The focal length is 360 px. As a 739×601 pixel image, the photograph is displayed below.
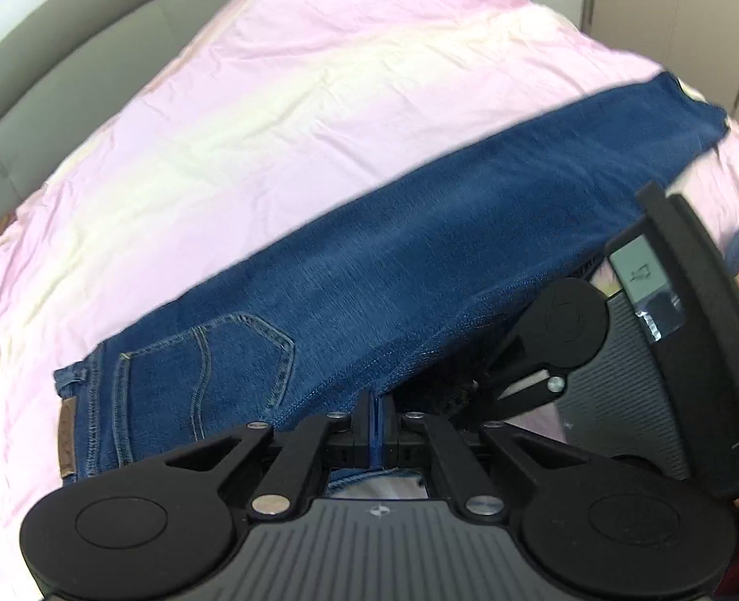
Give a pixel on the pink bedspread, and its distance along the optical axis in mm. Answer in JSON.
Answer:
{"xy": [261, 113], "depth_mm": 455}

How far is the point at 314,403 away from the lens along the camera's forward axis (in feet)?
0.797

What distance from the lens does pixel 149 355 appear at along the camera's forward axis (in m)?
0.288

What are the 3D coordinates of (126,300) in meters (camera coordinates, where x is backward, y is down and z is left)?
(-0.331, -0.002, 0.264)

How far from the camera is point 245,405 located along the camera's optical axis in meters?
0.254

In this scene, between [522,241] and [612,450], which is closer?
[612,450]

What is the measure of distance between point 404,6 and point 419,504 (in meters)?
0.920

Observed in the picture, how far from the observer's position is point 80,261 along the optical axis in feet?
1.275

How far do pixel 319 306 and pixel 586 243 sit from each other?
24.1cm

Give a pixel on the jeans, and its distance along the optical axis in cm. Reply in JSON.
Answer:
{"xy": [426, 260], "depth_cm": 30.2}

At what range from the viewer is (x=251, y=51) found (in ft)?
1.885

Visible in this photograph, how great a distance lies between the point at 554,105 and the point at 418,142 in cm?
22.8

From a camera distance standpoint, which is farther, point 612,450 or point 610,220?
point 610,220

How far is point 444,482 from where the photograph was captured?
0.232ft

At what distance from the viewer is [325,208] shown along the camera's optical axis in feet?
1.142

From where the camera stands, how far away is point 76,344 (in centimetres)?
31.4

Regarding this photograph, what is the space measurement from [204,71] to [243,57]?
9.4 centimetres

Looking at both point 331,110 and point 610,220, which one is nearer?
point 610,220

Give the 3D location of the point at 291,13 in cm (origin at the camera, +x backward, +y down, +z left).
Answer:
(-60.4, -63.3, 17.5)
